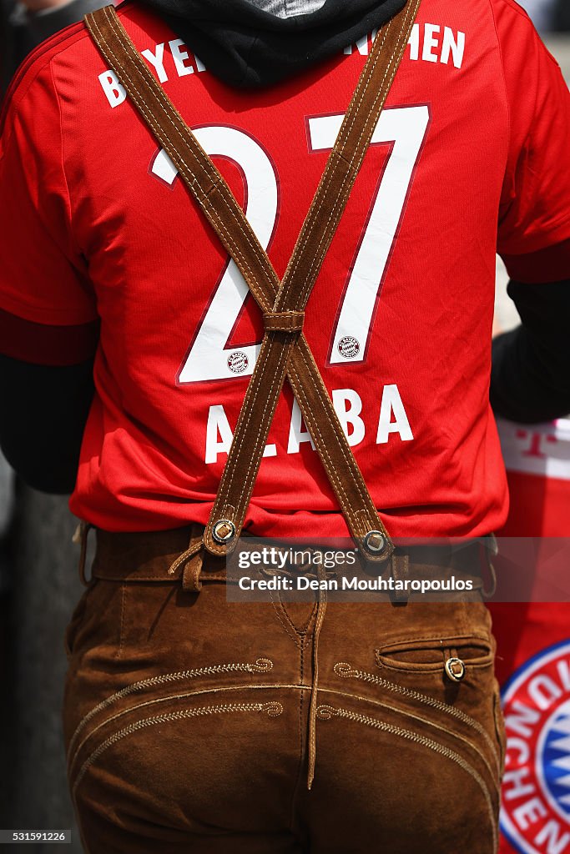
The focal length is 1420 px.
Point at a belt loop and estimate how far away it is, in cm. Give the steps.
Position in the image: (83, 552)
Edge pixels: (82, 520), (83, 585)
Span in the image = sqrt((83 - 82)^2 + (585 - 520)^2) = 65 px
Real span ≈ 6.8 cm
Depth = focal length * real span / span in the image = 1420 * 6.8 / 65 = 148.6 cm
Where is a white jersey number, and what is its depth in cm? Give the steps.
Position in the image: (264, 220)
Edge pixels: (193, 382), (403, 108)
Span in the image = sqrt((403 - 193)^2 + (382 - 108)^2) = 345 px
Real span ≈ 31.3 cm
Depth = focal length * real span / span in the image = 1420 * 31.3 / 345 = 128.8 cm
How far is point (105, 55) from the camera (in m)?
1.289
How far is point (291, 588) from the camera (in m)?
1.302
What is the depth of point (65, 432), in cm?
149.2
